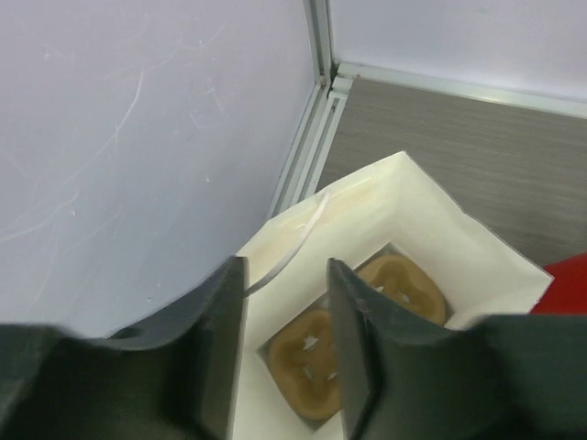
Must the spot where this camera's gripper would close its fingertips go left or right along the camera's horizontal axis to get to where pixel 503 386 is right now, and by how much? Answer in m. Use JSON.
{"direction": "right", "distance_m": 0.023}

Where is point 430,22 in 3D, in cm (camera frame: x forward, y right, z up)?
(48.4, 18.5, 27.1)

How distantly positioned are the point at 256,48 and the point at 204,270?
0.260m

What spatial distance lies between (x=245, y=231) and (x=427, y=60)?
1.241ft

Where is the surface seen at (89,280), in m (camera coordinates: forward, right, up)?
(0.260, -0.149, -0.043)

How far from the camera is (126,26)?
9.00 inches

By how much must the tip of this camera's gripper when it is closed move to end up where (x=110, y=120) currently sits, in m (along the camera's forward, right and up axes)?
(0.089, -0.119, 0.086)

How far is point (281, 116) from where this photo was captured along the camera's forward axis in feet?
1.702

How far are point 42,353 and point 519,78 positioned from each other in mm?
638

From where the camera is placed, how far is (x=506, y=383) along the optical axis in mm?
32

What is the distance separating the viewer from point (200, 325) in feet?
0.258

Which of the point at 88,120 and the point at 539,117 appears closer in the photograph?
the point at 88,120

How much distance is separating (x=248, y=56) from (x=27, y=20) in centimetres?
23.7

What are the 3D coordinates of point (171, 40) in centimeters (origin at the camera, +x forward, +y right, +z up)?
(27.1, -9.3, 13.7)

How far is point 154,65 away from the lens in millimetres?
262

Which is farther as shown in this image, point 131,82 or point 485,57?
point 485,57

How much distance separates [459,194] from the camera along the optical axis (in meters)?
0.489

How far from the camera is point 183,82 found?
0.977 feet

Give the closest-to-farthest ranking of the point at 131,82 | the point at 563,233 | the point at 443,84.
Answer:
1. the point at 131,82
2. the point at 563,233
3. the point at 443,84

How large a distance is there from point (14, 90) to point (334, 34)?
48.7 cm

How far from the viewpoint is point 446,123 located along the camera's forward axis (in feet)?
1.725

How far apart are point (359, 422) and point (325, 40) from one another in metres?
0.573

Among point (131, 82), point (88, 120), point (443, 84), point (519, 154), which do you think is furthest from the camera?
point (443, 84)

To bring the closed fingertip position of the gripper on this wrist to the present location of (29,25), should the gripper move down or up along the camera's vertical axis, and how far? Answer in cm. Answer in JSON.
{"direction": "up", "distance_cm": 11.6}

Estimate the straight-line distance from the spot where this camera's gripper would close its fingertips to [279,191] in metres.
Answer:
0.426

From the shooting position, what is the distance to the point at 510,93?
0.527 m

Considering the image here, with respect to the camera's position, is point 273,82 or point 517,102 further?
point 517,102
